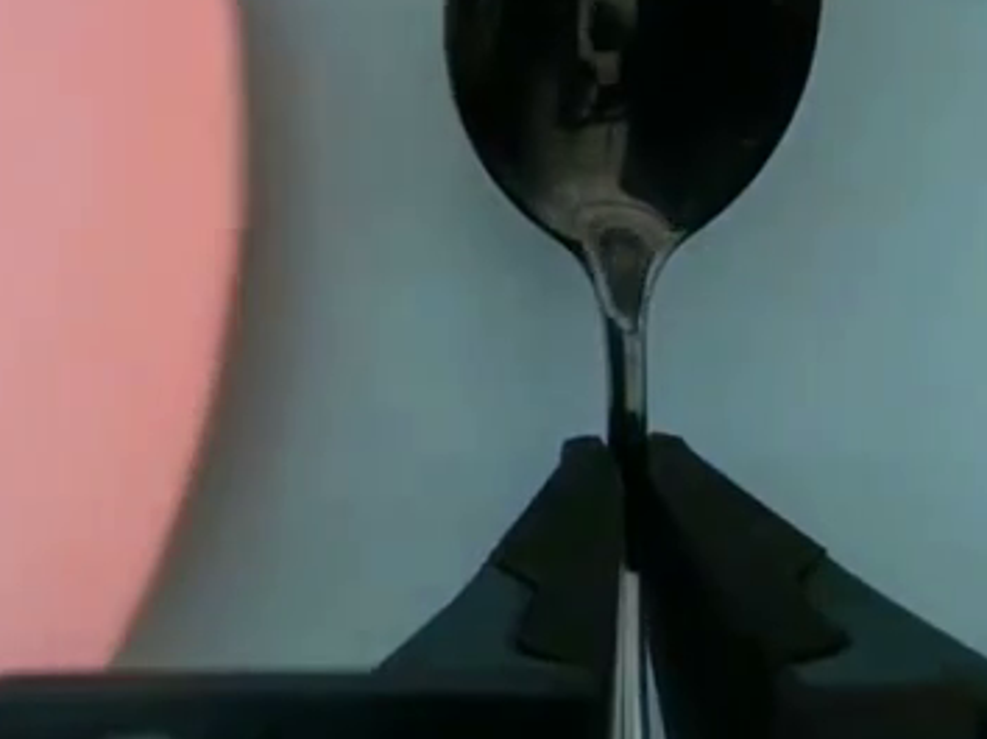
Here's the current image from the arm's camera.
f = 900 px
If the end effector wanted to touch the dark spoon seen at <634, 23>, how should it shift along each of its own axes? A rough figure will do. 0 in to the left, 2 in up and 0 in forward from the fingertips.
